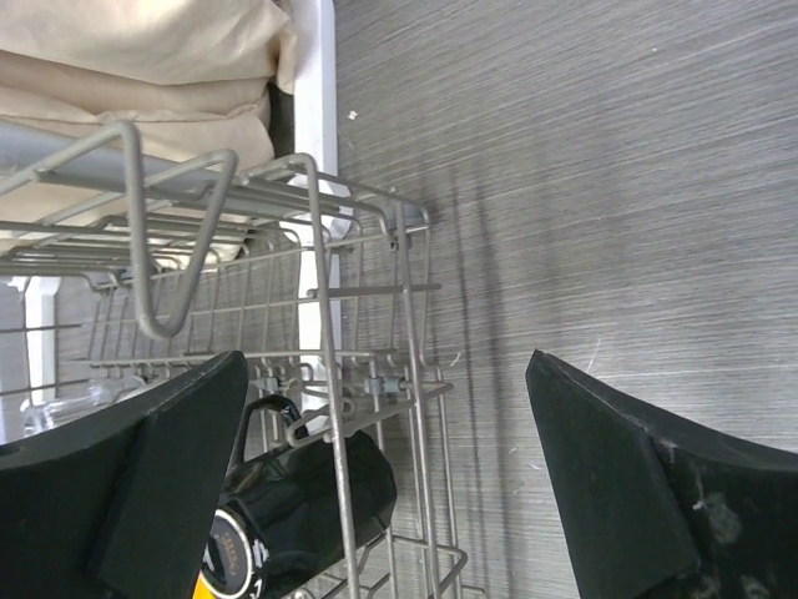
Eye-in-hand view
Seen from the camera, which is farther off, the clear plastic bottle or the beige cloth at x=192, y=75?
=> The clear plastic bottle.
